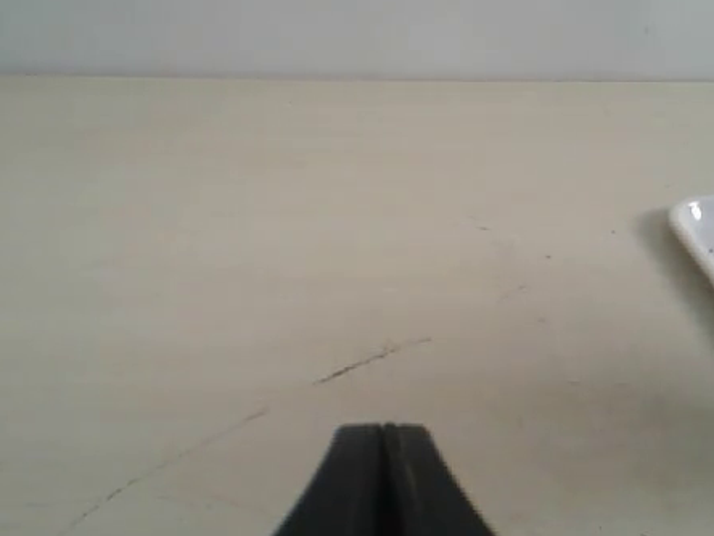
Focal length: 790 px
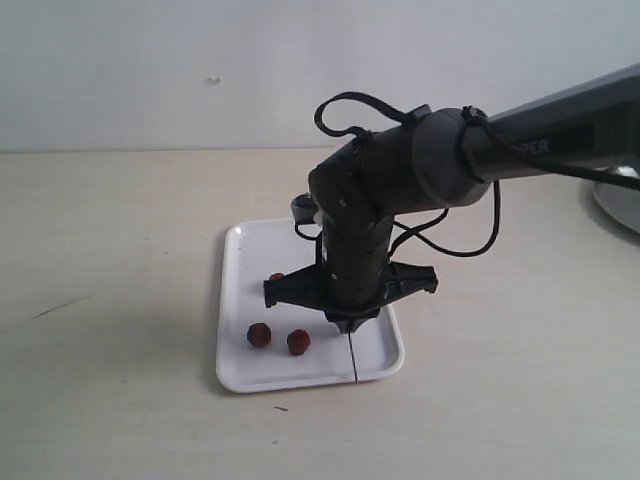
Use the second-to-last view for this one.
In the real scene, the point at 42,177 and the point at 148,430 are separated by ten inches, point to point.
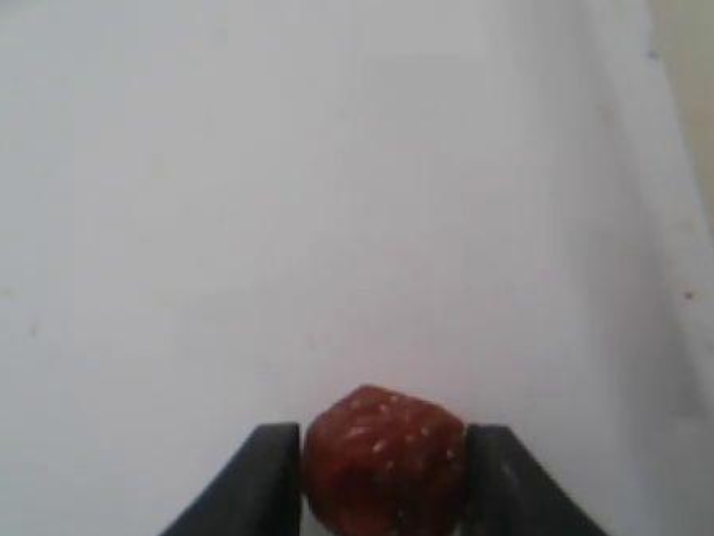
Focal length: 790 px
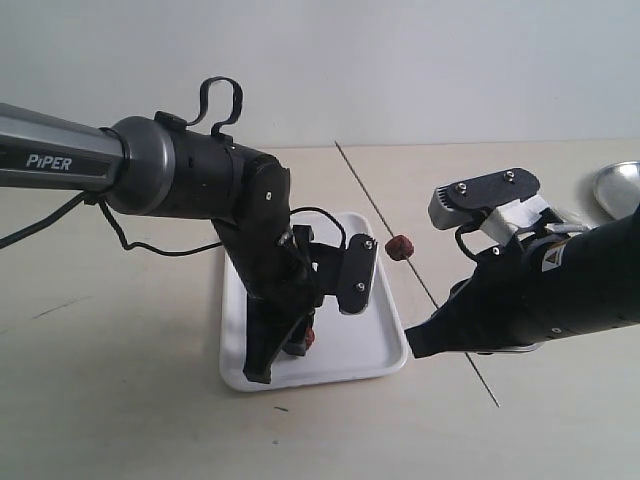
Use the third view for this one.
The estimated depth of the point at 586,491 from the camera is five inches.
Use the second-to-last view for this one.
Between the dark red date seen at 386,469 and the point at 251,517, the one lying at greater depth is the dark red date seen at 386,469.
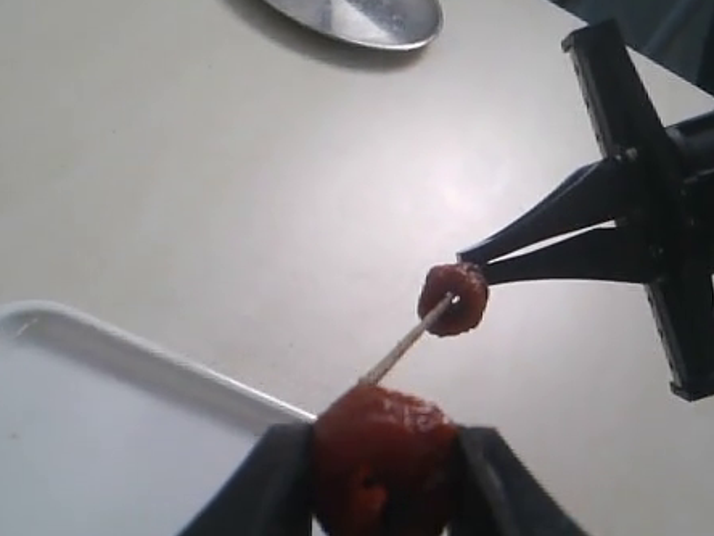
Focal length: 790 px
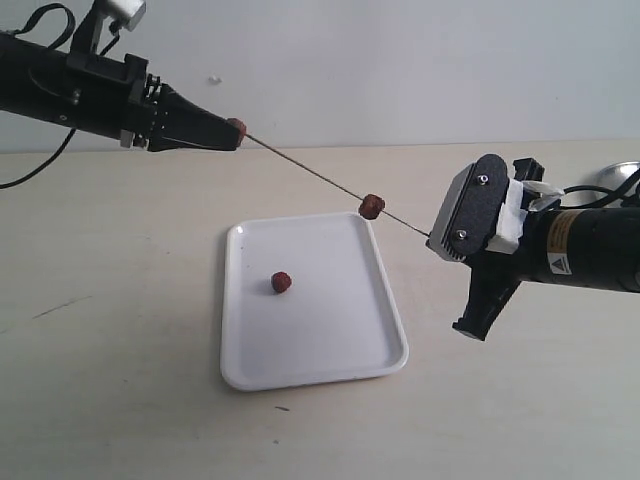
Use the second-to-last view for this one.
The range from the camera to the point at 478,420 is seventeen inches.
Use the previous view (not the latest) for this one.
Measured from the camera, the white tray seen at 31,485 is thirteen inches away.
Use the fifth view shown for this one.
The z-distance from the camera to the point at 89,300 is fifteen inches.
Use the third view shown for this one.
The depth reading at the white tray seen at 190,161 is five inches.
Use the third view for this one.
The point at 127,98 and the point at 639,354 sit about four inches from each other.
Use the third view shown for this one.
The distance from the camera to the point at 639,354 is five inches.
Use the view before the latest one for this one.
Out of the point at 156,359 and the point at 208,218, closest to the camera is the point at 156,359.
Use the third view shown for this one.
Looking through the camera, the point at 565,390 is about five inches away.
